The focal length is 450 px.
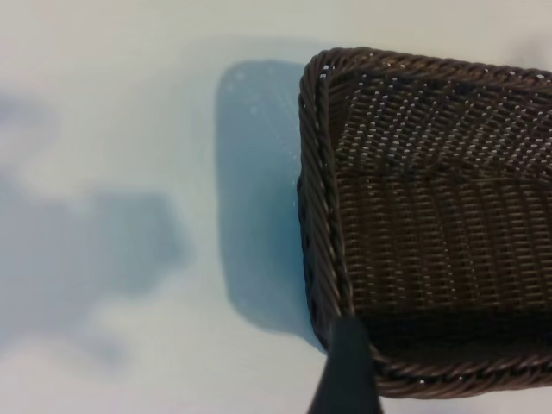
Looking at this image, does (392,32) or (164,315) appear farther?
(392,32)

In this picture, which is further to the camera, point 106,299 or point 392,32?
point 392,32

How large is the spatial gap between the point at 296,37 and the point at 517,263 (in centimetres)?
18.6

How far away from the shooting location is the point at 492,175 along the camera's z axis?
26.2 cm

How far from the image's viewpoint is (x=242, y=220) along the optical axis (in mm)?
234

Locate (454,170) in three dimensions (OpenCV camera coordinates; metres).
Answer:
(0.099, -0.014, 0.257)

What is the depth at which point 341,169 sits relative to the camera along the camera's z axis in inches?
9.58

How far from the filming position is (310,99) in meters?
0.19

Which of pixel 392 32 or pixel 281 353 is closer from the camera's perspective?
pixel 281 353

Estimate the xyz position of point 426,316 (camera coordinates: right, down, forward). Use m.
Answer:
(0.073, 0.061, 0.224)

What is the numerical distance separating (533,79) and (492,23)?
0.424 ft

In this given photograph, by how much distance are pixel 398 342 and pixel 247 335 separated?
0.240 feet

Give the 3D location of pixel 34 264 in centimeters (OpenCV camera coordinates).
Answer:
(-11.2, 3.2, 20.4)

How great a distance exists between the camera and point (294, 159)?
25.4cm

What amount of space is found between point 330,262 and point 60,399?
0.422 feet

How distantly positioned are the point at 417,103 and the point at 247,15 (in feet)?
0.41

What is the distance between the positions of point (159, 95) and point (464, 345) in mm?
204

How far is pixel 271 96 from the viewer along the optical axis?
26.4cm

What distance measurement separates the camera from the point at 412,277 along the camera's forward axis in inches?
9.08

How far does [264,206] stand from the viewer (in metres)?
0.24

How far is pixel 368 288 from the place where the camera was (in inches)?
8.78
